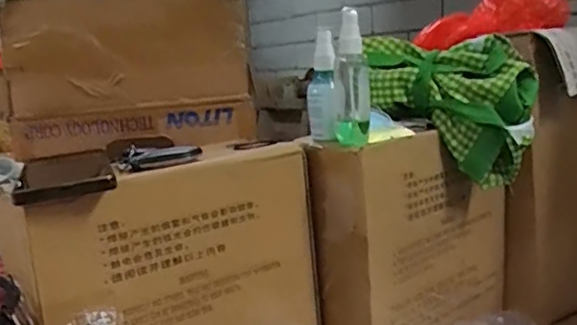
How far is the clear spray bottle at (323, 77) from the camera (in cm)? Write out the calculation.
Edges: (320, 27), (322, 141)
Physical span ≈ 12.1 cm
Apparent span = √((322 - 320)² + (141 - 27)²) = 114 px
Focal length ≈ 600 px
Depth = focal length · physical span / apparent span = 600 · 12.1 / 114 = 63.7 cm
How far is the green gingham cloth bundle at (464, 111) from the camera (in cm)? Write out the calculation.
Edges: (370, 89), (538, 89)
Physical span ≈ 19.4 cm
Apparent span = 538 - 370 = 168 px
Depth = focal length · physical span / apparent span = 600 · 19.4 / 168 = 69.3 cm
